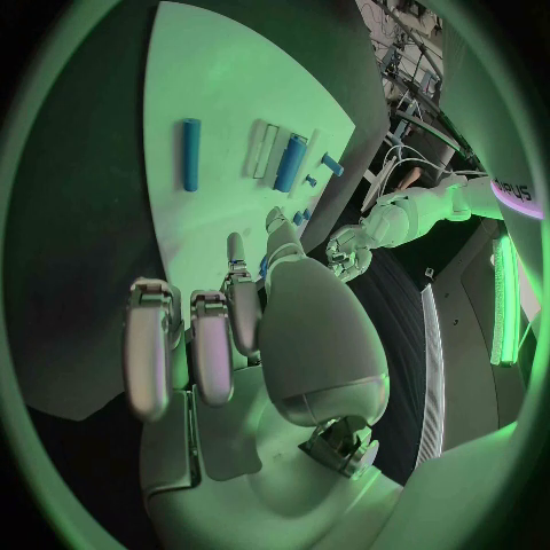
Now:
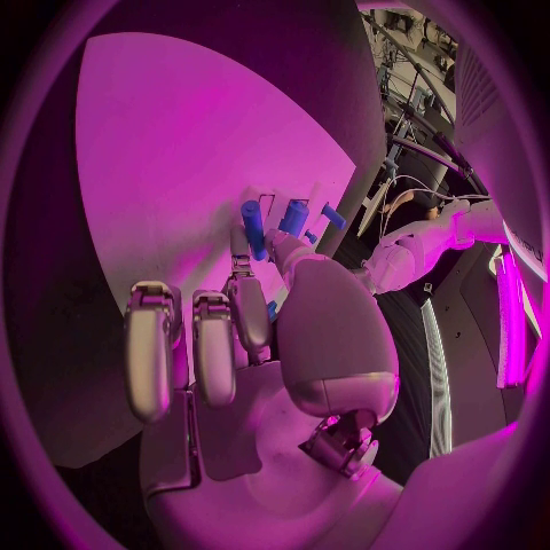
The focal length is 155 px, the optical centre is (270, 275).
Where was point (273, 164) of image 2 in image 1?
[279, 105]
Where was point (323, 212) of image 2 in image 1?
[323, 161]
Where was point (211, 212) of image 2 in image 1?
[231, 132]
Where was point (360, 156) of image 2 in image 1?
[360, 119]
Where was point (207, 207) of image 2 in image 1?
[229, 128]
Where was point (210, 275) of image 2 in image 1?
[224, 190]
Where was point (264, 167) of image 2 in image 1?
[272, 106]
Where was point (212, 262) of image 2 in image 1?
[227, 178]
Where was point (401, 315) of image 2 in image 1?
[401, 295]
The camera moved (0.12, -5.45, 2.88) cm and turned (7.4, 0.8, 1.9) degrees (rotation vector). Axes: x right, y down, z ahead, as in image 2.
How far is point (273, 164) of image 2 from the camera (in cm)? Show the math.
Match in image 1: (279, 105)
Lens distortion: too large to triangulate
Depth by eye ≈ 12.2 cm
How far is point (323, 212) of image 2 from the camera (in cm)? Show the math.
Match in image 1: (323, 161)
Lens distortion: too large to triangulate
Depth by eye ≈ 24.3 cm
